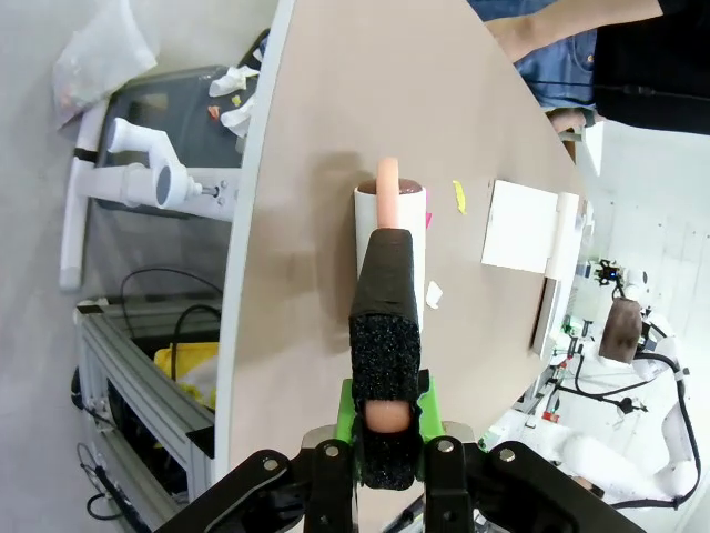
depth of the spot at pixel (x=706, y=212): 2644 mm.
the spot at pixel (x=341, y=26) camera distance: 211 mm.
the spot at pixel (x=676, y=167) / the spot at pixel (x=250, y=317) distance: 4086 mm.
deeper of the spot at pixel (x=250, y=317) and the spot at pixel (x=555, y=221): The spot at pixel (x=555, y=221).
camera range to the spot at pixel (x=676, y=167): 2787 mm.
